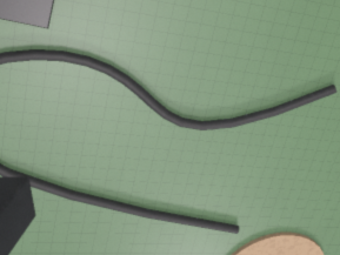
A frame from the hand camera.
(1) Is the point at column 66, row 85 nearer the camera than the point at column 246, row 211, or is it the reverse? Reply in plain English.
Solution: The point at column 66, row 85.
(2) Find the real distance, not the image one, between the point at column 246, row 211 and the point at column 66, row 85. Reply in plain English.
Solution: It's about 17.8 cm.
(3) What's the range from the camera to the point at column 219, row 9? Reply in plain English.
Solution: I'd estimate 32.7 cm.
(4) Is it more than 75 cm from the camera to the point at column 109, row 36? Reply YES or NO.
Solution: NO
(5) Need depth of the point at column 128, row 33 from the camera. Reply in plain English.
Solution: Approximately 32.8 cm.
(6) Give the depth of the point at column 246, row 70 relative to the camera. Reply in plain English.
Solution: About 35.3 cm from the camera.
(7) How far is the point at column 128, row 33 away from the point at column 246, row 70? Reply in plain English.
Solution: Estimated: 8.5 cm.
